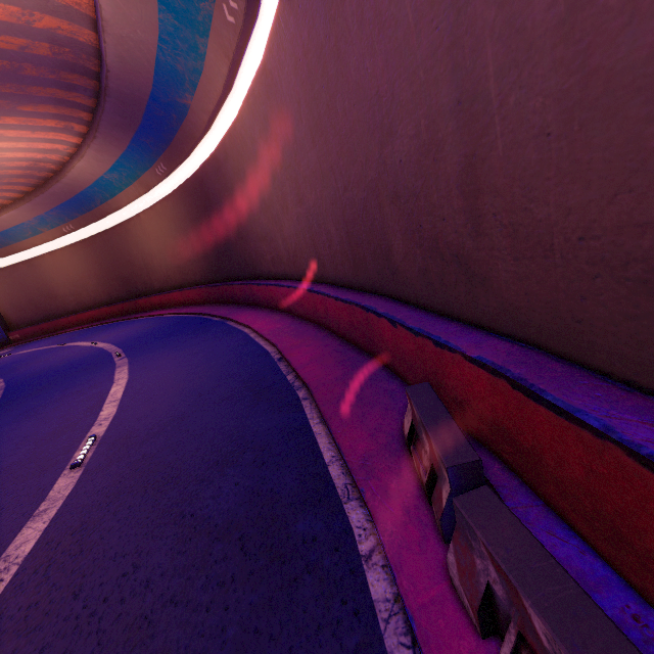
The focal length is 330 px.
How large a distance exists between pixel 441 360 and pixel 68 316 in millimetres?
40591

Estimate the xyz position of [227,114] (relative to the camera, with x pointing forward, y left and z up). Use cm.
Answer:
(1340, 408, 869)

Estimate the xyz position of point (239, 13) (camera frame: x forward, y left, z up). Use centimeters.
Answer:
(820, 219, 786)

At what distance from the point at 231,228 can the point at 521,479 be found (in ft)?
55.9

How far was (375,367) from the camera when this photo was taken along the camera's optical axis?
274 inches

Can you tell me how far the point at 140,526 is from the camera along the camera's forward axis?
4.62 meters

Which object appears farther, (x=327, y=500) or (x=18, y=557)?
(x=18, y=557)

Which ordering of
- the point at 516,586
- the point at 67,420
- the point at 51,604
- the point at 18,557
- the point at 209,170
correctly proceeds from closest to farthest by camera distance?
the point at 516,586, the point at 51,604, the point at 18,557, the point at 67,420, the point at 209,170

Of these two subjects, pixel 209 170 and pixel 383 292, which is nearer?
pixel 383 292

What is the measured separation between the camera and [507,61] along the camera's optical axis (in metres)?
2.78

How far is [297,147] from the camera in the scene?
28.8 feet

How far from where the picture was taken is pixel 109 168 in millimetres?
21938

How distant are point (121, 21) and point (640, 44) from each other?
14446 millimetres

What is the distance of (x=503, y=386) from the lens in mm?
3314

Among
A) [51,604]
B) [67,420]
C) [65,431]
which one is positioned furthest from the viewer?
[67,420]

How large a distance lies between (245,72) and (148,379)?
34.7 ft

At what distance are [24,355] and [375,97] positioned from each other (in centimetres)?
3193

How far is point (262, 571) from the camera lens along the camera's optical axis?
3502 millimetres

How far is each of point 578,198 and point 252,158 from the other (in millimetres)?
12157

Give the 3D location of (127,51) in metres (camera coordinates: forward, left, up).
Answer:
(11.77, 7.19, 9.92)

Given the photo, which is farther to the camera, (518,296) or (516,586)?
(518,296)

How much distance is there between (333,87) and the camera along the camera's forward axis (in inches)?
241

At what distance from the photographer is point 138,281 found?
29281mm
